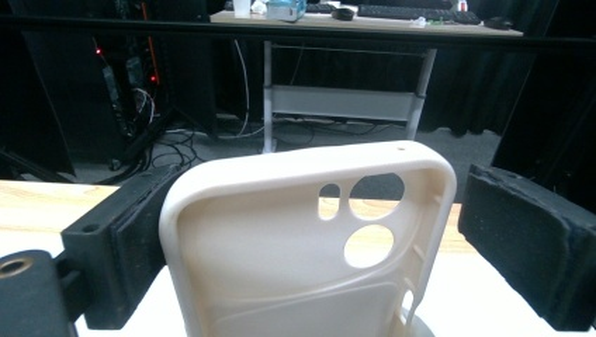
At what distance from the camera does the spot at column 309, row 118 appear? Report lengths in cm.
195.4 cm

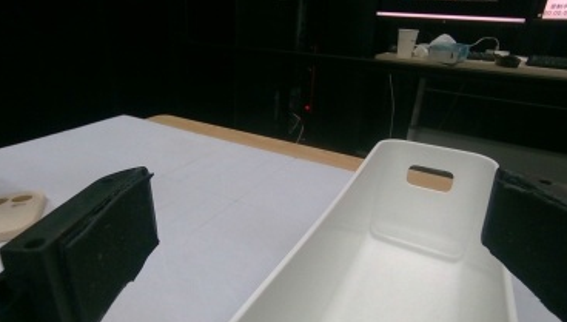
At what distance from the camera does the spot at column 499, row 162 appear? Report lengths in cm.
158.7 cm

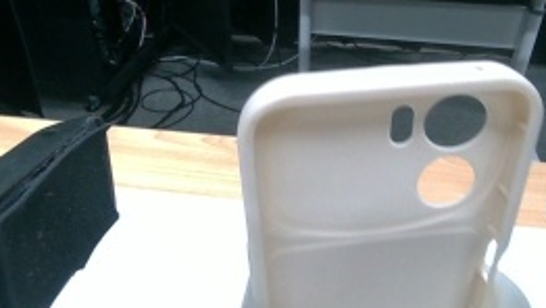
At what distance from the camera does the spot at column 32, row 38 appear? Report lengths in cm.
133.5 cm

